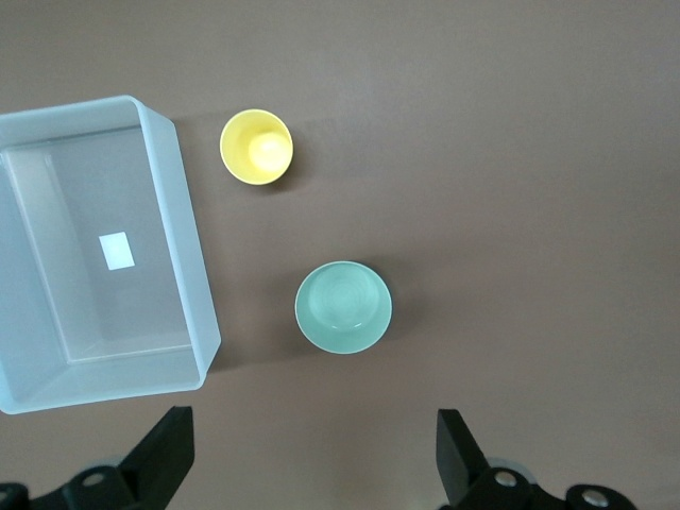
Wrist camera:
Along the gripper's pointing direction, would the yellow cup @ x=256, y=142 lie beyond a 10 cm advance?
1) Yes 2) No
1)
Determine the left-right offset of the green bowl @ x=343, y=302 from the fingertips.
1.0 cm to the right
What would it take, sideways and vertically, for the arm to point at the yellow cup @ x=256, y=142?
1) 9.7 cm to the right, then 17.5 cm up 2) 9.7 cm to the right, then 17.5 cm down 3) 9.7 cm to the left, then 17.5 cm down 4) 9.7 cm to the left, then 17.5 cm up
4)
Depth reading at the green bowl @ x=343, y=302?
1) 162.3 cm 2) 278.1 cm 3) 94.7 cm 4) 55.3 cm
4)
